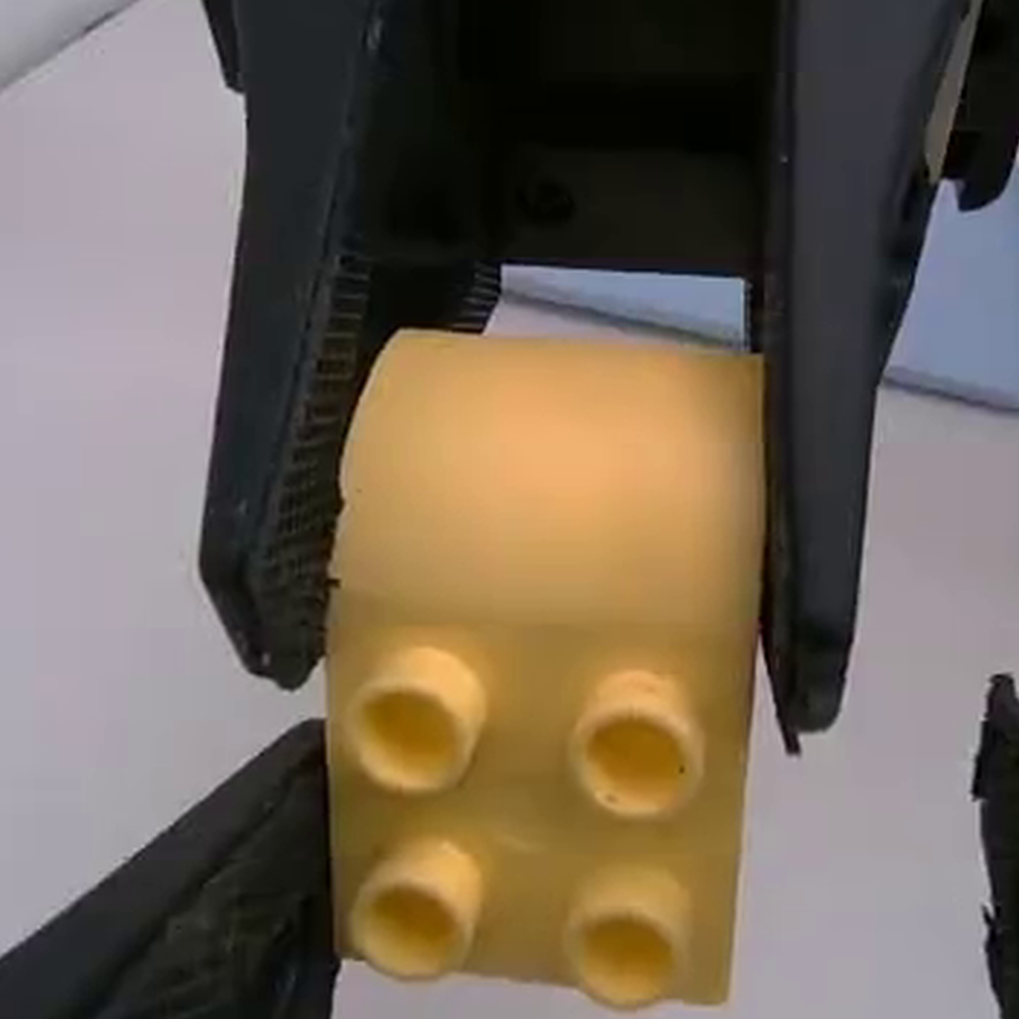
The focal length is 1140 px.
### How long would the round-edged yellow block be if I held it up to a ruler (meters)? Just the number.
0.047

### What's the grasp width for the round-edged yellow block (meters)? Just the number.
0.030

